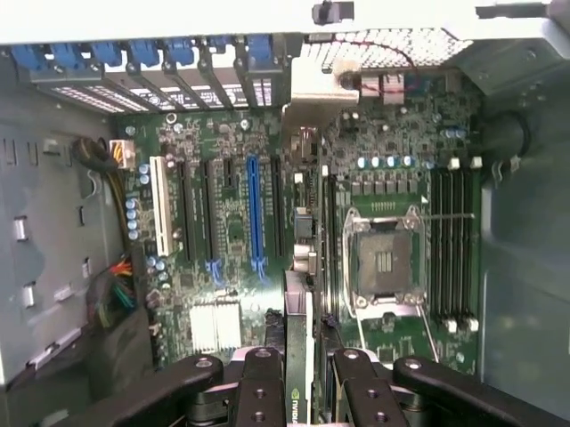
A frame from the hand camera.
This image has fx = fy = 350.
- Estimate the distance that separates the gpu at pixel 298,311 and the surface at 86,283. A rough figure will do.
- In the real scene, the gpu at pixel 298,311 and the surface at 86,283 are separated by 20 cm, point to point.
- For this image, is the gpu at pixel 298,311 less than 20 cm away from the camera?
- yes
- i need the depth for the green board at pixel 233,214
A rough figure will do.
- The green board at pixel 233,214 has a depth from the camera of 32 cm.
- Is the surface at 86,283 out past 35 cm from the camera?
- no
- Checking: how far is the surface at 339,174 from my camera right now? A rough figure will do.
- By my estimate, the surface at 339,174 is 31 cm from the camera.
